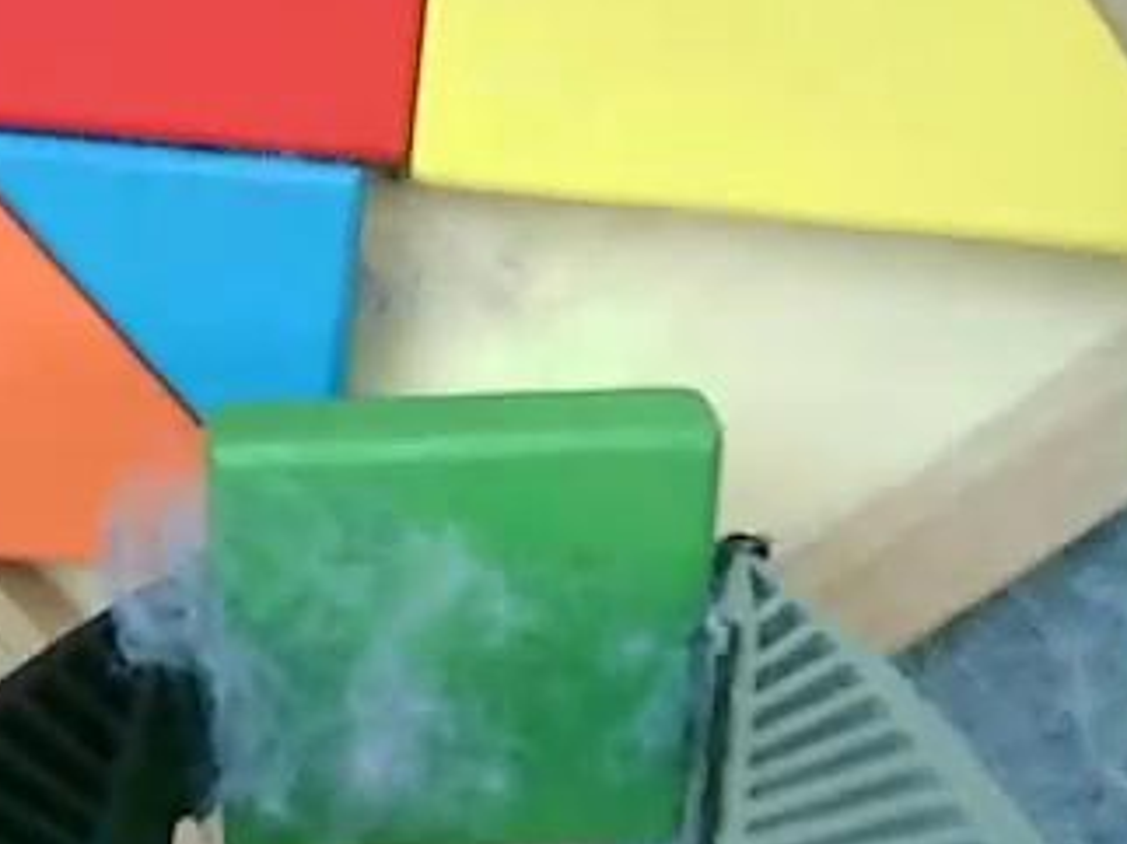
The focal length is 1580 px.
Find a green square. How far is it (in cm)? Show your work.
Pixel: (460, 712)
Endpoints: (219, 629), (698, 617)
Size in pixels = √((698 - 219)² + (629 - 617)²) = 479 px
Real size ≈ 3.5 cm
Depth = focal length × real size / size in pixels = 1580 × 3.5 / 479 = 11.5 cm
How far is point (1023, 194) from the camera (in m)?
0.124
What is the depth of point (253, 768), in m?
0.119
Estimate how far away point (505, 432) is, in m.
0.112
